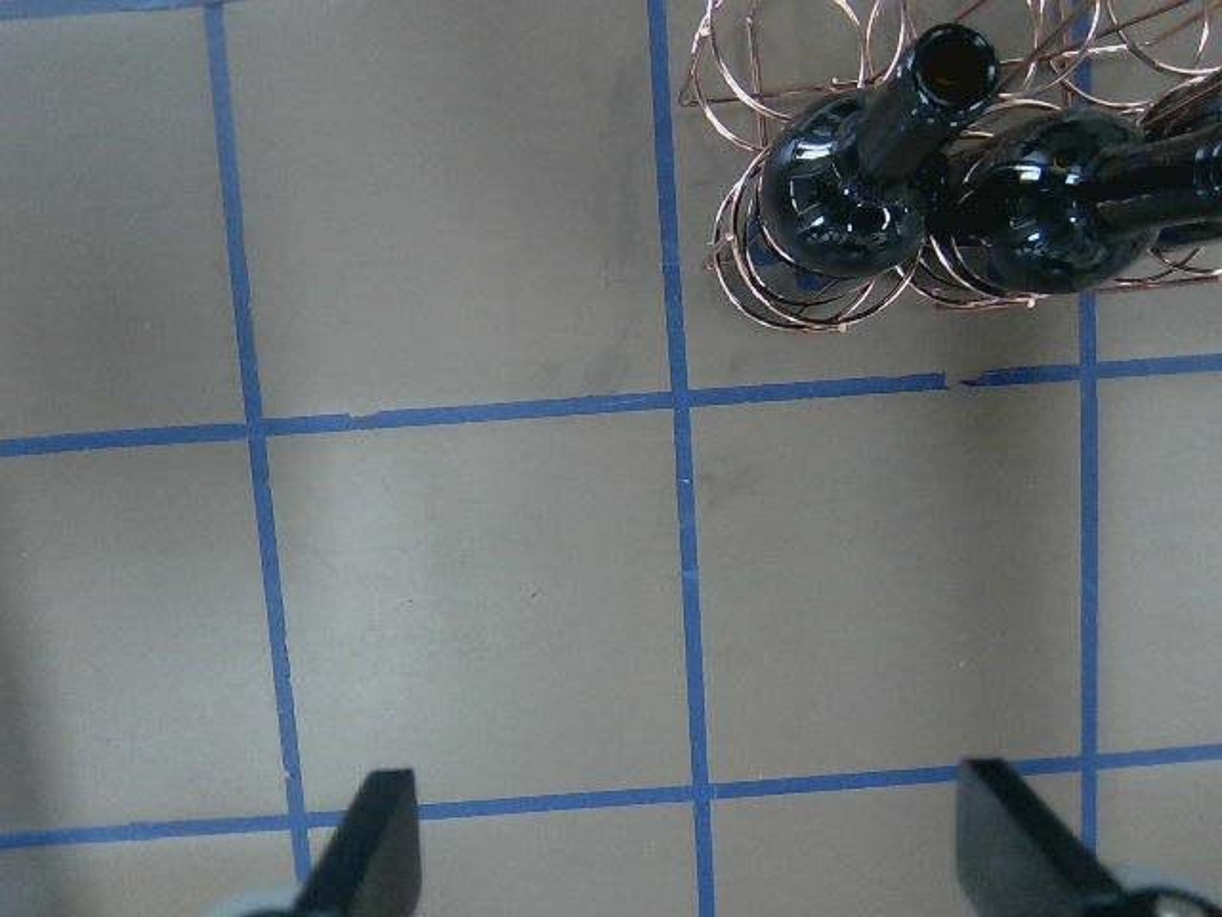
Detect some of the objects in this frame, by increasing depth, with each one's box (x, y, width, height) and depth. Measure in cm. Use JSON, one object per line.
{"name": "dark glass bottle", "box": [756, 25, 243, 252], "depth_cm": 32.0}
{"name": "dark glass bottle", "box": [943, 107, 279, 187], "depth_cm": 32.6}

